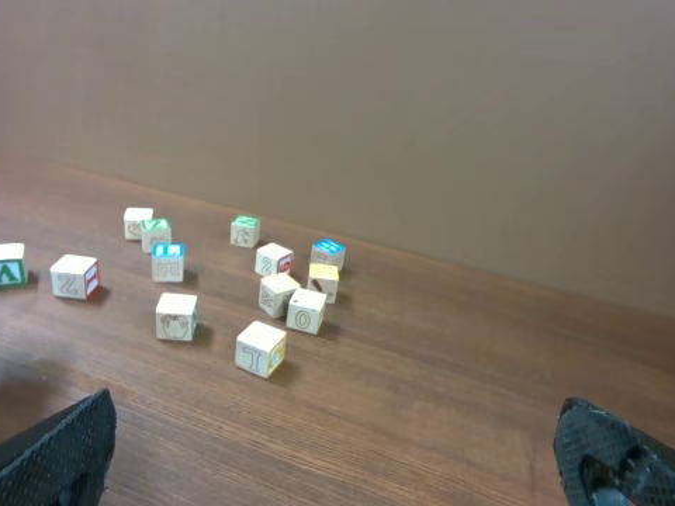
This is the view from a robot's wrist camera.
narrower than 6cm, the small wooden cube near [258, 356]? Return a boolean.
Answer:
true
I need the width of the cream oval-marked cube near [307, 301]. Answer in cm. Reply in plain English.
Answer:
Just about 3.3cm.
Determine the distance from the cream oval-marked cube near [307, 301] to the small wooden cube near [258, 356]. Answer in cm. Reply in plain English.
Answer:
I get 8.2cm.
Estimate the camera's range to the small wooden cube near [258, 356]. Answer in cm. Reply in plain English.
Answer:
The depth is 35.9cm.
